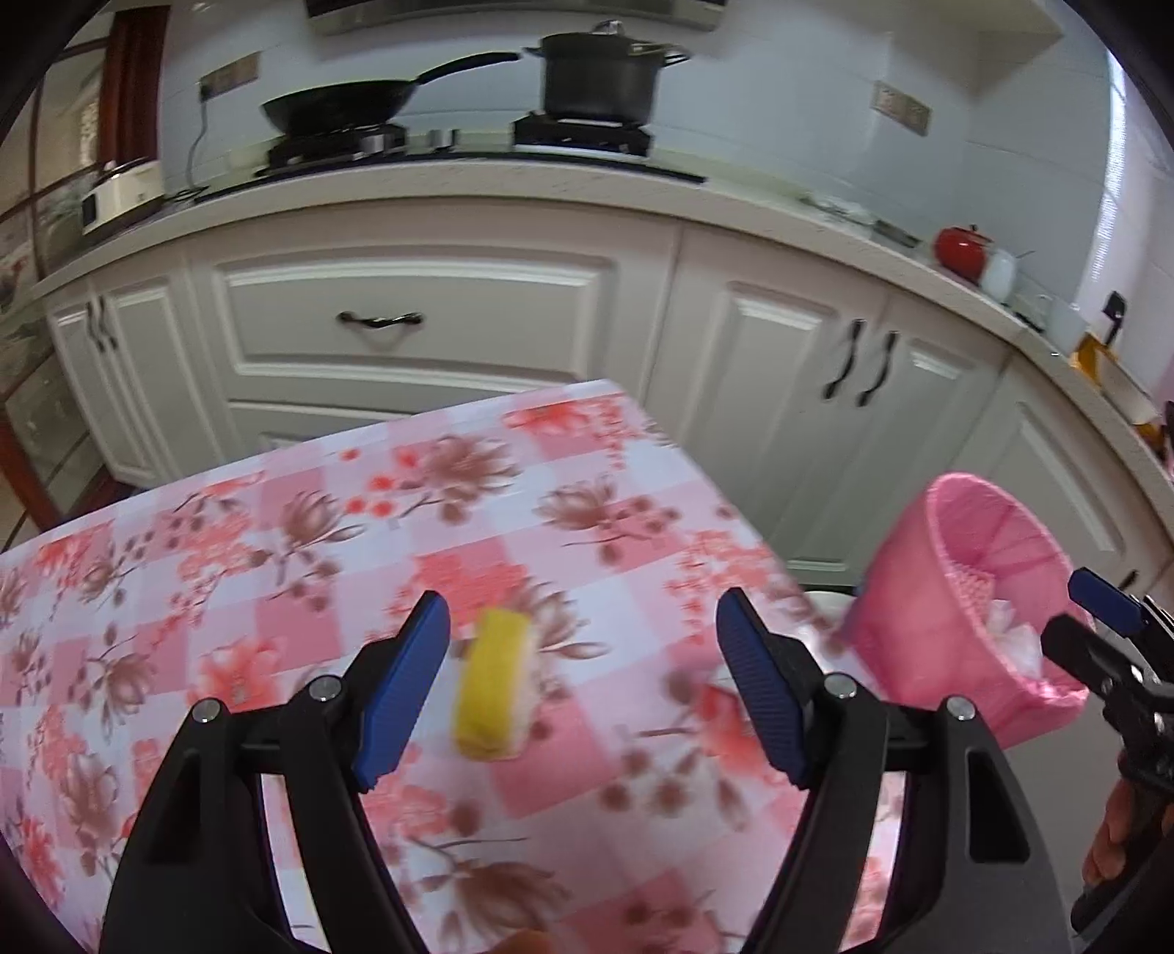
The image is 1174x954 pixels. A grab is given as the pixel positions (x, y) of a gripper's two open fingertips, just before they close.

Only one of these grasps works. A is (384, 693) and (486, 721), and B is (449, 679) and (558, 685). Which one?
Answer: B

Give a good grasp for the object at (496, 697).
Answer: [[449, 685], [555, 704]]

